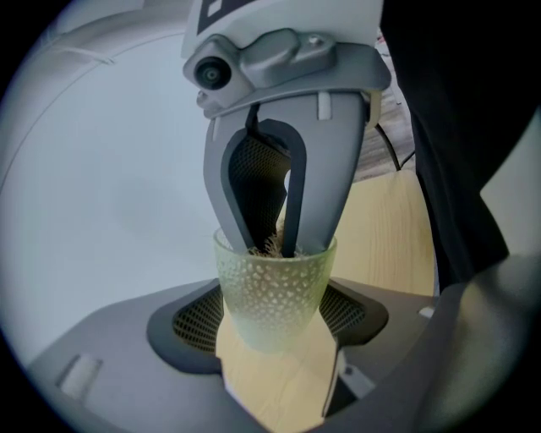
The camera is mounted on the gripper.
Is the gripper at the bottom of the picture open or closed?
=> The gripper's jaws are open, one on each side of the cup.
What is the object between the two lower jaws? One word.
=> Cup
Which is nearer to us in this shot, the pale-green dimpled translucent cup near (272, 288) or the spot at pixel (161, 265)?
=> the pale-green dimpled translucent cup near (272, 288)
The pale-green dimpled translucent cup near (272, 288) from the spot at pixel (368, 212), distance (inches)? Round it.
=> about 9 inches
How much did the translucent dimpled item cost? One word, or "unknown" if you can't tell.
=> Unknown
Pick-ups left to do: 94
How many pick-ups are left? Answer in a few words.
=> 94 pick-ups left
